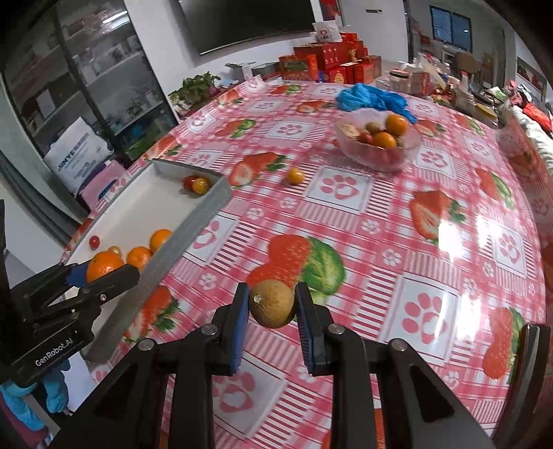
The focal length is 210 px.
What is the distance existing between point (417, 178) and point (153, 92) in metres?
1.61

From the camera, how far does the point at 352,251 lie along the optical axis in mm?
195

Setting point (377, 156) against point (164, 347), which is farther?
point (377, 156)

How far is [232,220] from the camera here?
0.25 metres

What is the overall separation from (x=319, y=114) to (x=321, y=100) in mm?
96

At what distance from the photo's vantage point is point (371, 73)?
6.184 ft

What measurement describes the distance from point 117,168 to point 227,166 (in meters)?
0.98

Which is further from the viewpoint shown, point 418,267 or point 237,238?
point 237,238

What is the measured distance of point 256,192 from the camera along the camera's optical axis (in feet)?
0.89

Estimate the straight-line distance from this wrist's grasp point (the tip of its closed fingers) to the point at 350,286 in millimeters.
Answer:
84

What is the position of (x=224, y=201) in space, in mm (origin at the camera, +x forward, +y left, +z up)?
(266, 60, 44)

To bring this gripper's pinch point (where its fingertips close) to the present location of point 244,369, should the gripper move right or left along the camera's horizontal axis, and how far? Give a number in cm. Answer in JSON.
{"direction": "left", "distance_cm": 2.3}

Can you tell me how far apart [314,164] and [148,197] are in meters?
0.28

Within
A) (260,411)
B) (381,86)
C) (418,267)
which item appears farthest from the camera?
(381,86)

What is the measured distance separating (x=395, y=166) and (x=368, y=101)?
0.806ft

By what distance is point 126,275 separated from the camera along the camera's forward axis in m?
0.13

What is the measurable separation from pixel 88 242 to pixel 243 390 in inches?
14.06

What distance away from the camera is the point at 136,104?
3.467 feet

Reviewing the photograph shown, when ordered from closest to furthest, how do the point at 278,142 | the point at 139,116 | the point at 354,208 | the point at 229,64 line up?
the point at 354,208 → the point at 278,142 → the point at 139,116 → the point at 229,64

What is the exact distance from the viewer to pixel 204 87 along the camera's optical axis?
4.523 ft

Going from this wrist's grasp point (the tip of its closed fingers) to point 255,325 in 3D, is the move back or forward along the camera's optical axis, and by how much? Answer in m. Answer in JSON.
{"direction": "forward", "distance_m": 0.045}

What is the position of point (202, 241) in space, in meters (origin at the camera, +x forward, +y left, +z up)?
(0.244, 0.081, -0.007)

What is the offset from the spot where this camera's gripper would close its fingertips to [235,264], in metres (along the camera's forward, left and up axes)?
(0.087, 0.037, 0.007)

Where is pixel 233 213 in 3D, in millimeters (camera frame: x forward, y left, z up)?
(260, 46, 28)

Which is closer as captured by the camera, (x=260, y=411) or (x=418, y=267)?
(x=260, y=411)

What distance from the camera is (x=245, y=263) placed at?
0.21 meters

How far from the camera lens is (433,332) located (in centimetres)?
12.8
